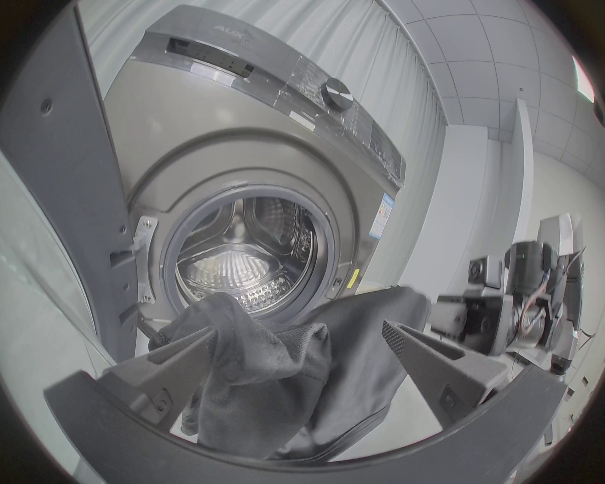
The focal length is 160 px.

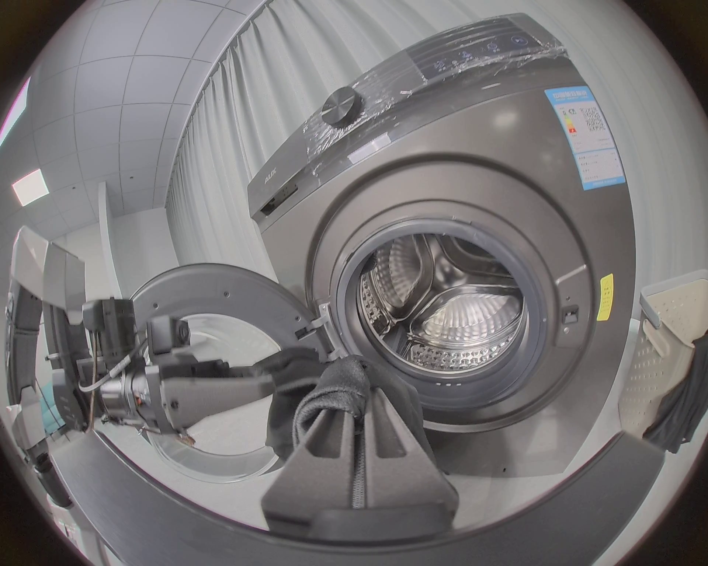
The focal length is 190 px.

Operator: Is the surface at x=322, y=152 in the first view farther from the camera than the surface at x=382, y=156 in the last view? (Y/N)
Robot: Y
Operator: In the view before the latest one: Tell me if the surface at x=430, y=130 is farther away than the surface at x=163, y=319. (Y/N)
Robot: Y
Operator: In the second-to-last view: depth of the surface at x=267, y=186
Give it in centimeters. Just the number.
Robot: 22.5
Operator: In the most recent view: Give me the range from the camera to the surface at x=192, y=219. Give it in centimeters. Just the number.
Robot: 181.8
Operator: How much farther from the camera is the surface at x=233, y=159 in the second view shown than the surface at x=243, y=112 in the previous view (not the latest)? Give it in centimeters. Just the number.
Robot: 95.9
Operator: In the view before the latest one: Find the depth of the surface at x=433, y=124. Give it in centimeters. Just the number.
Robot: 153.0
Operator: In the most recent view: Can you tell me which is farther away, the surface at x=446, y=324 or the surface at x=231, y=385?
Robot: surface at x=446, y=324
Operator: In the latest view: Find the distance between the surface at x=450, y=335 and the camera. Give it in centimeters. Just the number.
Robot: 52.9
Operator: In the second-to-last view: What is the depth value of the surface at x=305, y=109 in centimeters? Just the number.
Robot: 20.0
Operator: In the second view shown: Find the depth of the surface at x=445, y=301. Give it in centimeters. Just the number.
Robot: 52.7
